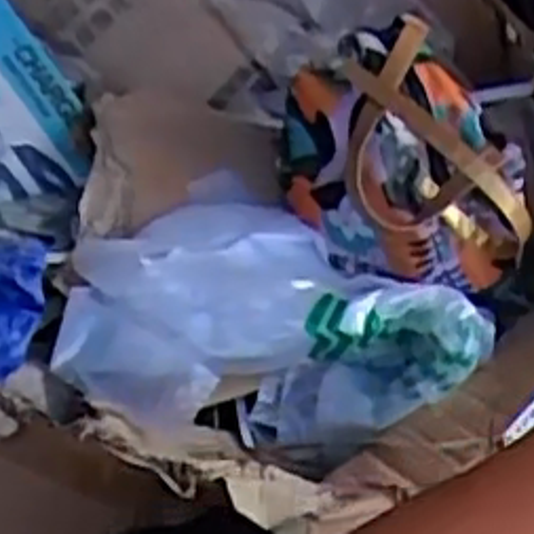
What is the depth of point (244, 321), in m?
0.801
